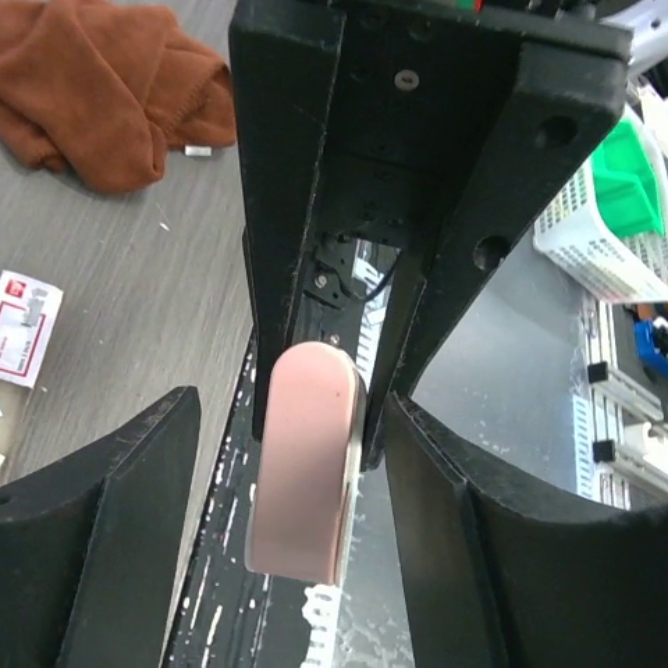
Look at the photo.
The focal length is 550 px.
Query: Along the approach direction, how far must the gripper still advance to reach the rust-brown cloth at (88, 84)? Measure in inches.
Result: 11.3 in
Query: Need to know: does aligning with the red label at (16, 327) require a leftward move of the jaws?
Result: Yep
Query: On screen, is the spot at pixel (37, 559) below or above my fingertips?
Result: Below
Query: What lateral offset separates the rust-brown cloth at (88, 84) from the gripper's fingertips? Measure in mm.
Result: Left 142 mm
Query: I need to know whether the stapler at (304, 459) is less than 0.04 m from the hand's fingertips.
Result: Yep
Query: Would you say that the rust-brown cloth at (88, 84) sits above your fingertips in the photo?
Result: Yep
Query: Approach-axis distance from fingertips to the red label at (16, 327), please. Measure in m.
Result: 0.134 m
